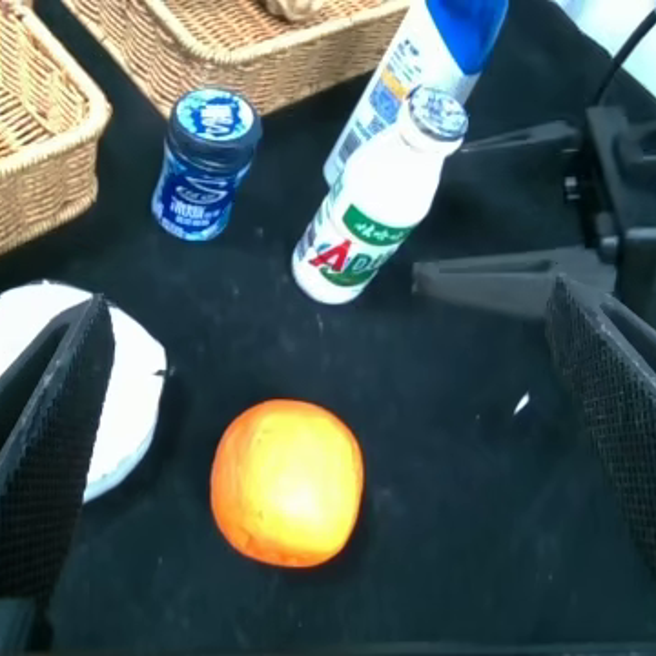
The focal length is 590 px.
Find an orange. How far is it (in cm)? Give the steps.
Location: (288, 481)
Endpoints: (287, 399), (287, 567)
Span in pixels = 567 − 399 = 168 px
True span ≈ 7.3 cm
Distance from the camera = focal length × true span / span in pixels = 590 × 7.3 / 168 = 25.6 cm
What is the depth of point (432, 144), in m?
0.273
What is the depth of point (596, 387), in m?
0.107
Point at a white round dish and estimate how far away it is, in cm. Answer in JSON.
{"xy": [128, 396], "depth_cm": 27.7}
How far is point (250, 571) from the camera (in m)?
0.288
